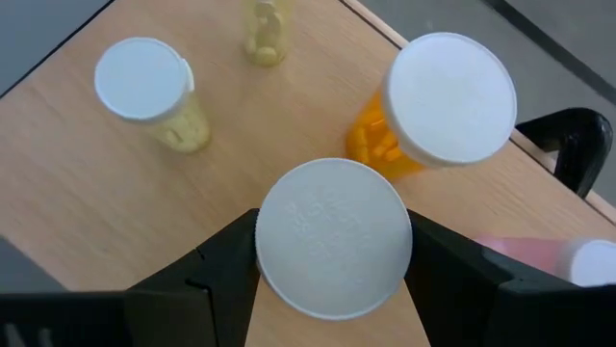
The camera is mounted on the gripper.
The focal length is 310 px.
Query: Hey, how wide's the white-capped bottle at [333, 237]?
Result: My estimate is 4.5 cm.
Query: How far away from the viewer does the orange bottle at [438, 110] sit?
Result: I'd estimate 9.9 cm.
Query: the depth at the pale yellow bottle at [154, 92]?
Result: 9.3 cm from the camera.
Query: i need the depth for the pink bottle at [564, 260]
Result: Maybe 10.3 cm.
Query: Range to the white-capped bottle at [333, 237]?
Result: Roughly 8.4 cm from the viewpoint.
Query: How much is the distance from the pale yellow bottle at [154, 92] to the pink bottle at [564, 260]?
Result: That's roughly 14.2 cm.
